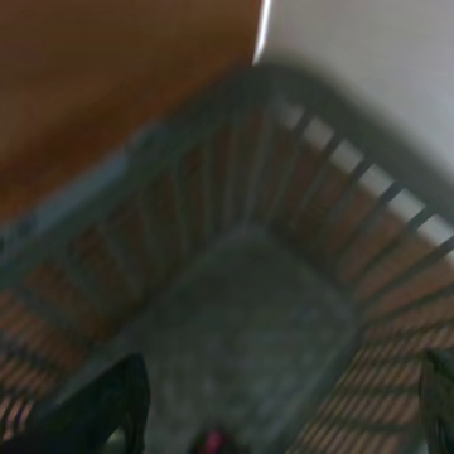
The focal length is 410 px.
> Work out how far left or right the grey basket at pixel (265,199) is from the claw.
Left 0.028 m.
> How deep is the grey basket at pixel (265,199) relative to the fingertips, in the gripper's pointing direction?
0.402 m.
